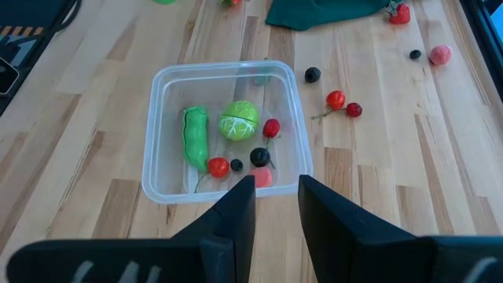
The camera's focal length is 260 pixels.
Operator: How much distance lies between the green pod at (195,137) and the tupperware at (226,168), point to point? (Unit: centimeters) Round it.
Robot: 5 cm
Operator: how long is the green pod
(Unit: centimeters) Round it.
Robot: 8 cm
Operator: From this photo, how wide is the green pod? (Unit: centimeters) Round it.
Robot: 3 cm
